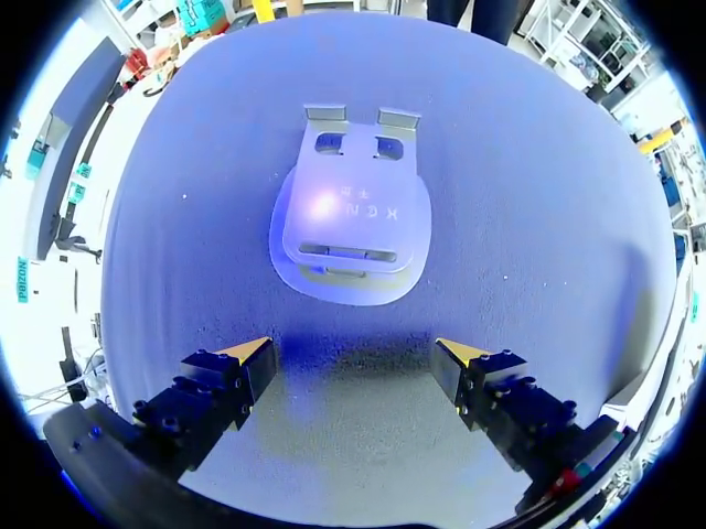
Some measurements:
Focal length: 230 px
Give me the depth of the point at (345, 418).
A. 21.4 centimeters
B. 43.6 centimeters
C. 10.5 centimeters
D. 5.1 centimeters
C
How far back from the lens is the metal phone stand at (351, 211)?
A. 82.2 centimeters
B. 20.1 centimeters
C. 40.7 centimeters
D. 10.0 centimeters
D
the camera and the point at (352, 246) more than 8 centimeters apart?
A. Yes
B. No
A
